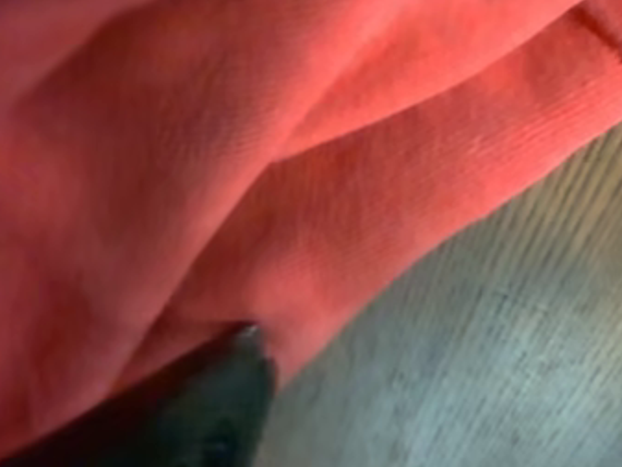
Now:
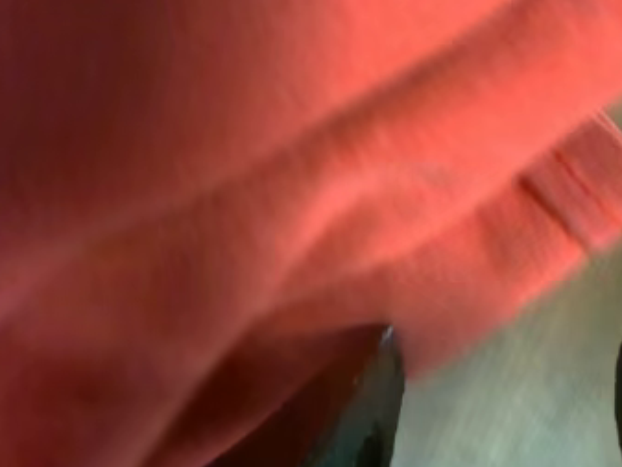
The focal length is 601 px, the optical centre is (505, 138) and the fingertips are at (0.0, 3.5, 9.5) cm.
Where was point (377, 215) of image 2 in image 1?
[418, 35]
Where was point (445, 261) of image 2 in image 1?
[484, 98]
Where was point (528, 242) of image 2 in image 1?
[582, 81]
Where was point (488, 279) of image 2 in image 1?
[532, 121]
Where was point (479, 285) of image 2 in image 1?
[522, 126]
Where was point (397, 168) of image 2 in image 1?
out of view
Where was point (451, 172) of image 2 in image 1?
out of view
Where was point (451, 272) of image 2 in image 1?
[489, 110]
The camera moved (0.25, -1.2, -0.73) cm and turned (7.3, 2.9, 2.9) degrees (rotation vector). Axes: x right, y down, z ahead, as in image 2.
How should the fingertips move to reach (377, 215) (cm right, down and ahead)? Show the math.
In image 1: (418, 35)
Lens distortion: small
Without the rotation = (418, 35) rotated by (-7.3, -2.9, -2.9) degrees = (385, 117)
Disparity in y = 117 - 215 = -98 px
Pixels from centre = 117 - 138 = -21 px
Depth = (focal length * move down - pixels from centre * move ahead) / disparity = (601 * (-1.2) - (-21) * (-0.73)) / (-98) = (-721.2 - 15.33) / (-98) = -736.53 / (-98) = 7.5 cm
Right of the camera = (x - centre x) * depth / focal length = (377 - 505) * 7.5 / 601 = -1.6 cm
Down from the camera = (y - centre y) * depth / focal length = (215 - 138) * 7.5 / 601 = 1.0 cm
Offset = (right, down, depth) - fingertips = (-1.6, 1.0, 7.5) - (0.0, 3.5, 9.5) = (-1.6, -2.5, -2.0) cm
Would closing now pinch that exact spot? no
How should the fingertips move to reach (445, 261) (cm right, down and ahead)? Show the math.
In image 1: (484, 98)
Lens distortion: small
Without the rotation = (484, 98) rotated by (-7.3, -2.9, -2.9) degrees = (453, 177)
Disparity in y = 177 - 261 = -84 px
Pixels from centre = 177 - 138 = 39 px
Depth = (focal length * move down - pixels from centre * move ahead) / disparity = (601 * (-1.2) - 39 * (-0.73)) / (-84) = (-721.2 - (-28.47)) / (-84) = -692.73 / (-84) = 8.2 cm
Right of the camera = (x - centre x) * depth / focal length = (445 - 505) * 8.2 / 601 = -0.8 cm
Down from the camera = (y - centre y) * depth / focal length = (261 - 138) * 8.2 / 601 = 1.7 cm
Offset = (right, down, depth) - fingertips = (-0.8, 1.7, 8.2) - (0.0, 3.5, 9.5) = (-0.8, -1.8, -1.3) cm
Would closing now pinch that exact spot? no
